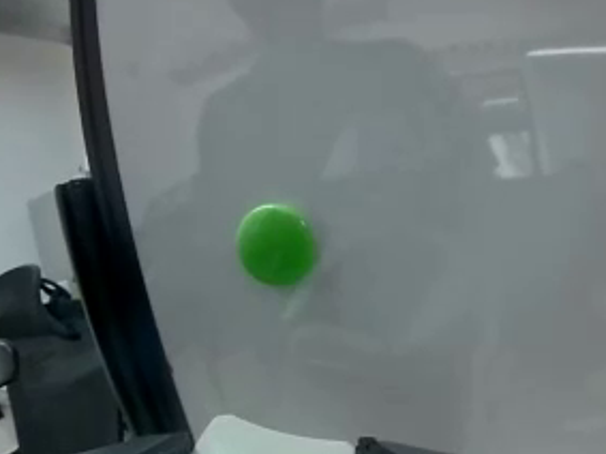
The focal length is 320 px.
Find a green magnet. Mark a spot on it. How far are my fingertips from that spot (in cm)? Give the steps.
Where the fingertips would meet: at (257, 426), depth ≈ 10.7 cm
Green magnet: at (277, 247), depth ≈ 14.0 cm
Ahead = object depth − fingertip depth = 14.0 − 10.7 = 3.3 cm
Right of the fingertips ≈ 0.7 cm
Down from the fingertips ≈ -6.5 cm
Distance = √(ahead² + right² + down²) = √(3.3² + 0.7² + (-6.5)²) = 7.3 cm
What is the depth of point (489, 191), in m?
0.103
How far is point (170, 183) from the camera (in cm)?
15.5
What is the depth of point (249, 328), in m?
0.158
